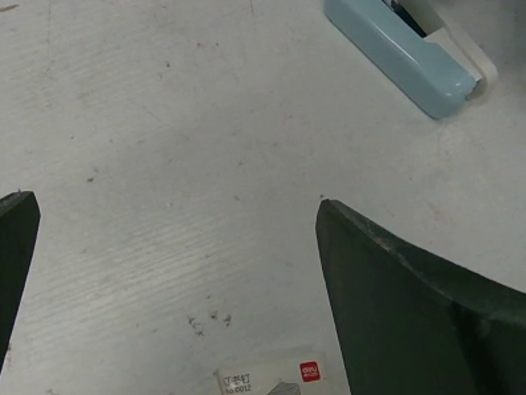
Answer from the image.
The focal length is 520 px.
| distance from fingertips to the pale blue stapler at pixel (423, 51) | 0.209 m |
